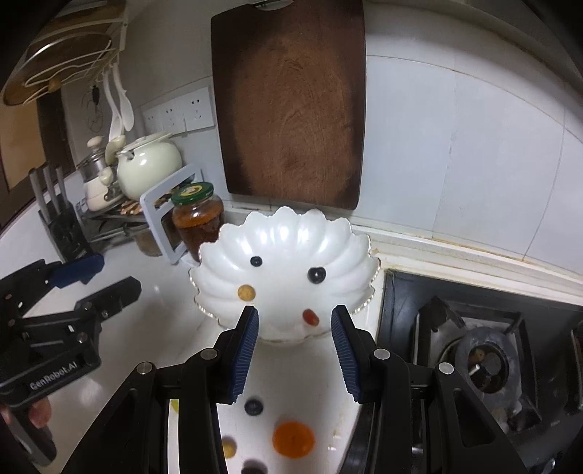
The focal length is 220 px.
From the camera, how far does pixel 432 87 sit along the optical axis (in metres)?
0.219

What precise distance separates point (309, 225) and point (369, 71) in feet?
0.985

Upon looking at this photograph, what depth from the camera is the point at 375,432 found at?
4.5cm

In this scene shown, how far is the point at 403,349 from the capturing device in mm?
260

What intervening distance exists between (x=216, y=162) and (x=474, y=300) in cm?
58.6

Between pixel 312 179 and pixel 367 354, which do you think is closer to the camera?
pixel 367 354

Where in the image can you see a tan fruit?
[229, 447]

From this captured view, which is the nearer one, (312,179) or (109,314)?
(109,314)

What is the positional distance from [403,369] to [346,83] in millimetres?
334

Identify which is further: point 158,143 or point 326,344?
point 158,143

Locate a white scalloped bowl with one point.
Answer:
(339, 237)

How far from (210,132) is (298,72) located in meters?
0.235

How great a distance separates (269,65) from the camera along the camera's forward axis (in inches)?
10.33

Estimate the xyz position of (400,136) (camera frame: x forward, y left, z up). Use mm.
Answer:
(292, -165, 180)

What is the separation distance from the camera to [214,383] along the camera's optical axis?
68mm

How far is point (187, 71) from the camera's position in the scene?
319mm

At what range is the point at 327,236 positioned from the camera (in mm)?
415

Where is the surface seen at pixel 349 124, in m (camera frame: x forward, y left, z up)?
(0.285, -0.080, 0.185)

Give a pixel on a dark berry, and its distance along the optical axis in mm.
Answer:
[254, 407], 209 mm

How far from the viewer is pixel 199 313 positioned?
333 millimetres

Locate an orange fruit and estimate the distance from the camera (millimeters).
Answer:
(293, 439), 163 millimeters

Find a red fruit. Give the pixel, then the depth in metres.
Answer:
(310, 316), 0.298 metres

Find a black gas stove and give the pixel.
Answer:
[485,357]
